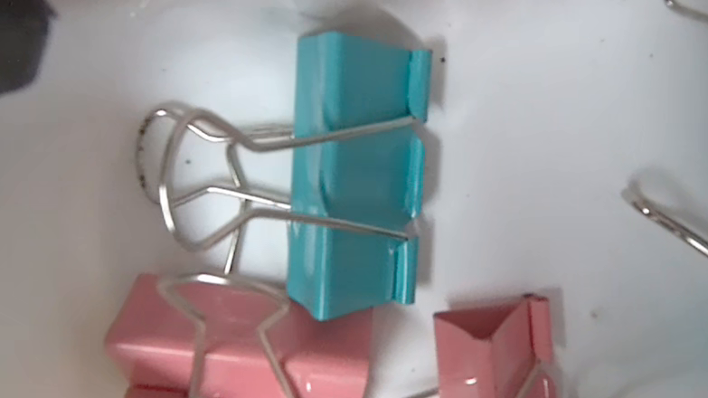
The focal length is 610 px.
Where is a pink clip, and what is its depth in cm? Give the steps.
Location: (245, 316)
Edge pixels: (106, 332), (369, 365)
Size in pixels = sqrt((369 - 106)^2 + (365 - 332)^2) = 265 px
True size ≈ 5.6 cm
Depth = focal length * true size / size in pixels = 610 * 5.6 / 265 = 12.9 cm
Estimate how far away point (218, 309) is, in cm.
13.2
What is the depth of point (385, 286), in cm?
13.1
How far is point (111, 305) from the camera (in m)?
0.13
